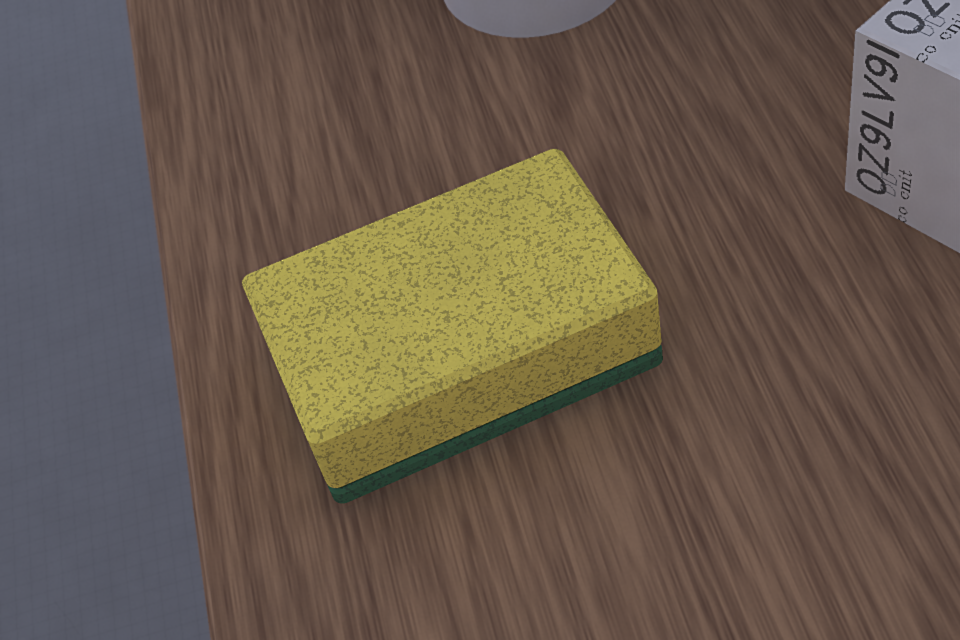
**Does the sponge at (x=455, y=322) measure less than 50 mm from side to side? (Y/N)**
N

**Determine the length of the sponge at (x=455, y=322). Answer in millimetres. Tell me briefly.**
around 86 mm

**What is the distance between the camera and the sponge at (x=455, y=322), in millimetres? Answer in a sentence.**
The camera is 330 mm from the sponge at (x=455, y=322).

